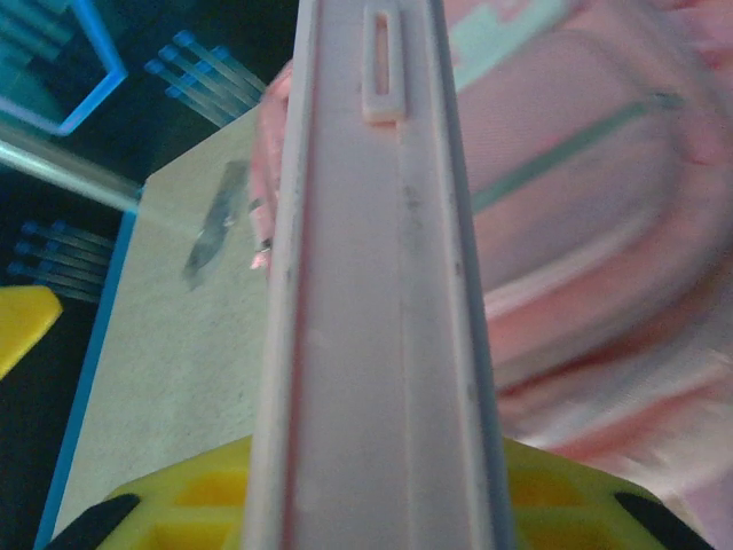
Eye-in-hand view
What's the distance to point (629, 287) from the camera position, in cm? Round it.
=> Approx. 19 centimetres
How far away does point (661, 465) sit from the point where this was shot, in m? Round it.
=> Approx. 0.18 metres
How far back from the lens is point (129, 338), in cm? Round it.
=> Approx. 66 centimetres
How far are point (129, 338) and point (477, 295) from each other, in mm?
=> Approx. 712 millimetres
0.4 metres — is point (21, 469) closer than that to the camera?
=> No
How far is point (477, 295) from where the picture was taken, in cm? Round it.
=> Approx. 6 centimetres
